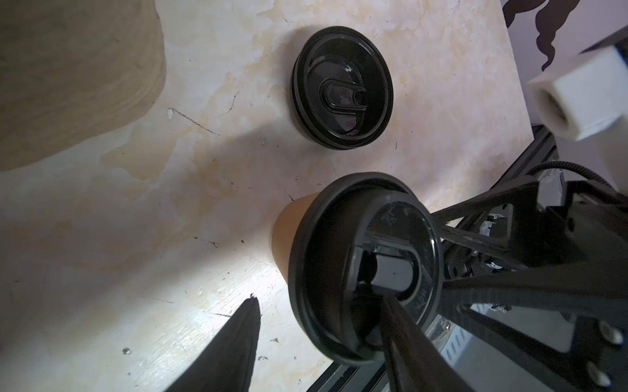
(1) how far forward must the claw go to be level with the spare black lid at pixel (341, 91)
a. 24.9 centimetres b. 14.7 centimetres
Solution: b
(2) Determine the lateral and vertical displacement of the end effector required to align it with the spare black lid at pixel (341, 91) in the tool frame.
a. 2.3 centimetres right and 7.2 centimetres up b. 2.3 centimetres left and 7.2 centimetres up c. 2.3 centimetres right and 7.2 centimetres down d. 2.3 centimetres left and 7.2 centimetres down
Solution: a
